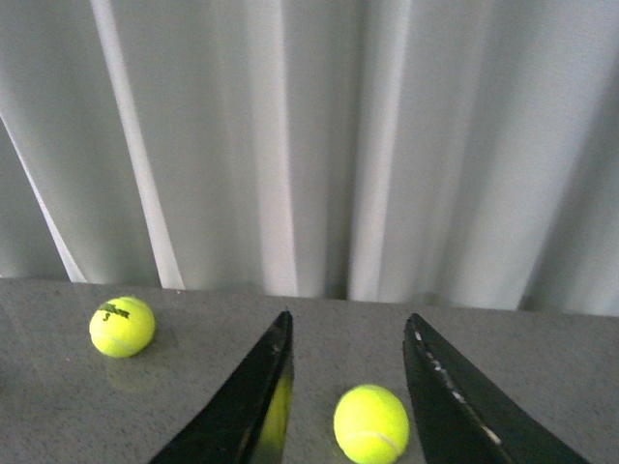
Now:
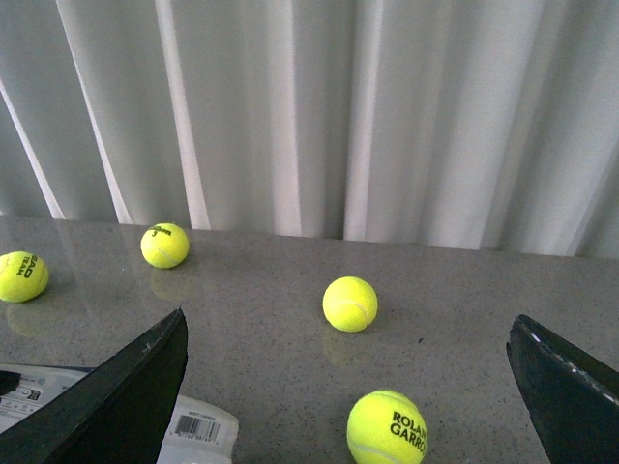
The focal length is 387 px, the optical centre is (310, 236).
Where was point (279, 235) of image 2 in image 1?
[270, 296]
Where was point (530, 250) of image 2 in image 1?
[576, 310]
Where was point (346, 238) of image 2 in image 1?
[353, 296]
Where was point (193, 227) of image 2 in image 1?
[164, 286]
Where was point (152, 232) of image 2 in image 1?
[103, 314]
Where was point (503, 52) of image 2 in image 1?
[568, 74]
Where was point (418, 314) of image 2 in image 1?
hidden
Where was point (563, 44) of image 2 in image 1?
out of view
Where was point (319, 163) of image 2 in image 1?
[320, 212]
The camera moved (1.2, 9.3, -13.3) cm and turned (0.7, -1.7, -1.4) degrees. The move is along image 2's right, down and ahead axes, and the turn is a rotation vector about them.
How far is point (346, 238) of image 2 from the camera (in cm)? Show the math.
In image 1: (353, 296)
Lens distortion: small
Corrected for the turn = (353, 296) rotated by (-0.7, 1.7, 1.4) degrees = (363, 302)
Disparity in y = 302 − 238 = 64 px
Pixels from centre = 302 − 236 = 66 px
Depth = (focal length × move down − pixels from centre × move ahead) / disparity = (387 × 9.3 − 66 × (-13.3)) / 64 = (3599.1 − (-877.8)) / 64 = 4476.9 / 64 = 70.0 cm
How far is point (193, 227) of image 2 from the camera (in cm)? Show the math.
In image 1: (164, 286)
Lens distortion: small
Corrected for the turn = (164, 286) rotated by (-0.7, 1.7, 1.4) degrees = (176, 287)
Disparity in y = 287 − 227 = 60 px
Pixels from centre = 287 − 236 = 51 px
Depth = (focal length × move down − pixels from centre × move ahead) / disparity = (387 × 9.3 − 51 × (-13.3)) / 60 = (3599.1 − (-678.3)) / 60 = 4277.4 / 60 = 71.3 cm
